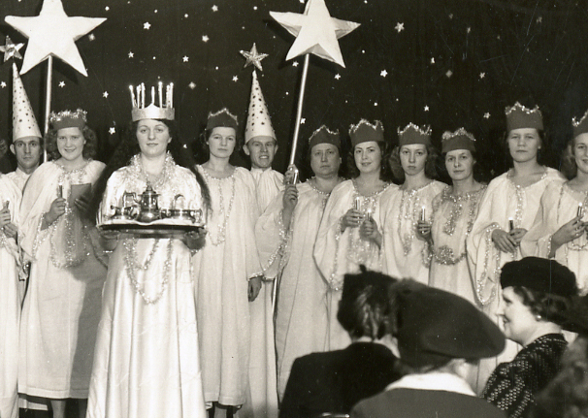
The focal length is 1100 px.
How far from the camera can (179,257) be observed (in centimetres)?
531

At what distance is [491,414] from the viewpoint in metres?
2.65

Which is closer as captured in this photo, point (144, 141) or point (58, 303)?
point (144, 141)

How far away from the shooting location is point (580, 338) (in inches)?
105

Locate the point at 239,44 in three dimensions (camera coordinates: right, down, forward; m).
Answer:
(-0.39, -1.15, 7.72)

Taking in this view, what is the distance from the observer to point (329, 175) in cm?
718

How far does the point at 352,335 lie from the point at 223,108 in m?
4.35

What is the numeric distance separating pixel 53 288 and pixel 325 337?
1.73m

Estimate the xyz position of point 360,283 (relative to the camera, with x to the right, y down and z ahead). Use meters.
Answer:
(0.20, 0.23, 3.35)

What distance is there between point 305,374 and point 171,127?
7.79 feet

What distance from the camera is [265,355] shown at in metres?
6.95

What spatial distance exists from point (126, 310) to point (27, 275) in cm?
197

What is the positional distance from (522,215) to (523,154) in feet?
1.33

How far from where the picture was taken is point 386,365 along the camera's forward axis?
3548 millimetres

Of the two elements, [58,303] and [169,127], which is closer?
[169,127]

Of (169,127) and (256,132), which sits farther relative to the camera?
(256,132)

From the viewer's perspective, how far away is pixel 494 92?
7784 mm

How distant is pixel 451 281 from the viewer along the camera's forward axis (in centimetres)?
675

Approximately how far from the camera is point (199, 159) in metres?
7.59

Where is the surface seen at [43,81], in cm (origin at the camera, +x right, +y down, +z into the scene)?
(-174, -88, 758)

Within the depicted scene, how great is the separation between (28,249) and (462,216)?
2.69 m
